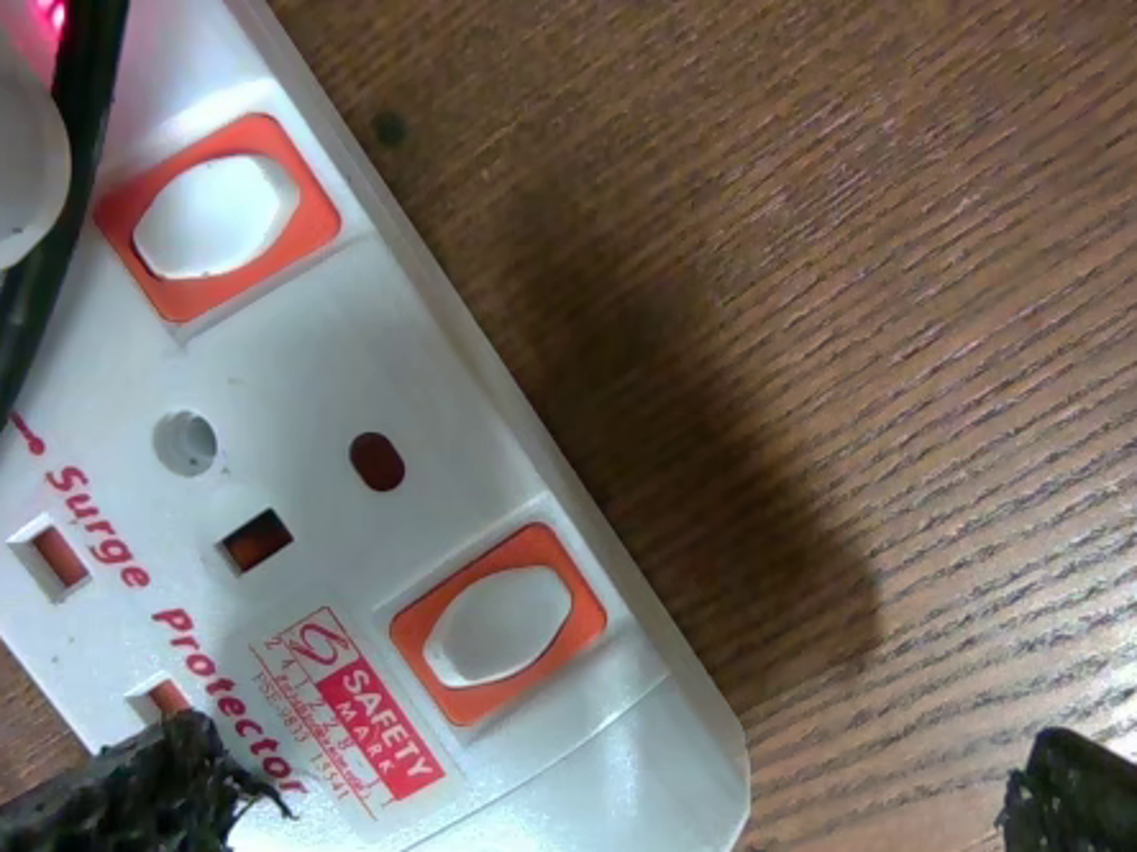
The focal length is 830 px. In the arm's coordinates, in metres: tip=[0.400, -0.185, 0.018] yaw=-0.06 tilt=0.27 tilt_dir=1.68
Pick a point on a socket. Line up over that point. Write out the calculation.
Socket: at (331, 487)
Going straight down, the gripper lands at: (630, 740)
Gap right in the image: about -0.035 m
Gap up in the image: about 0.030 m
Image right, in the arm's axes = (cos(yaw), sin(yaw)) = (cos(-0.06), sin(-0.06)) = (0.998, -0.060)
Image up, in the arm's axes = (-sin(yaw), cos(yaw)) = (0.060, 0.998)
Move = gap right * image right + gap up * image up = -0.035 * (0.998, -0.060) + 0.030 * (0.060, 0.998) = (-0.033, 0.032) m
New position = tip + move = (0.400, -0.185) + (-0.033, 0.032) = (0.367, -0.153) m
Length of the move = sqrt((-0.033)^2 + 0.032^2) = 0.046 m
Lined up before moving (within 0.02 m)? 0.046 >= 0.02, so no
